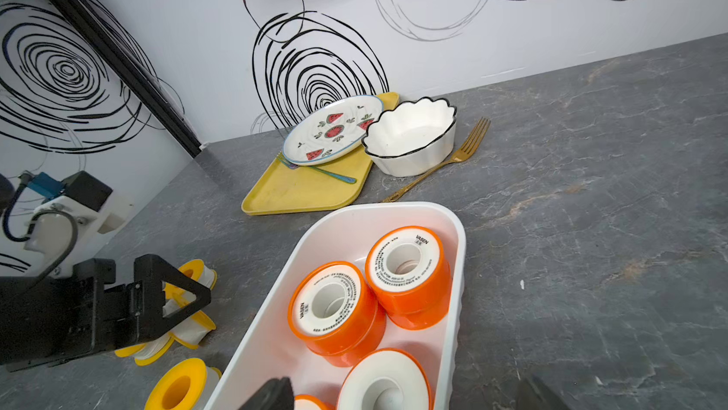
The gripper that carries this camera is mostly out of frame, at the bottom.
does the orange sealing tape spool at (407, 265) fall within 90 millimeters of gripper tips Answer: No
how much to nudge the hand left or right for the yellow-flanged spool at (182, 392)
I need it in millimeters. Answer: 214 millimeters to the left
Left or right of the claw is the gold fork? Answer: Right
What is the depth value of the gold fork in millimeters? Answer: 418 millimeters
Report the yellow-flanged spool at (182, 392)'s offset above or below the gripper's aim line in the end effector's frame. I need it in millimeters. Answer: 170 millimeters down
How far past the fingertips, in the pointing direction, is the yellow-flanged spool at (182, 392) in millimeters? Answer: 119 millimeters
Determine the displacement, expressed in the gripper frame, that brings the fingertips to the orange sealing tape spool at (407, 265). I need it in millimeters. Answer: 2 millimeters to the right, then 54 millimeters down, then 151 millimeters forward
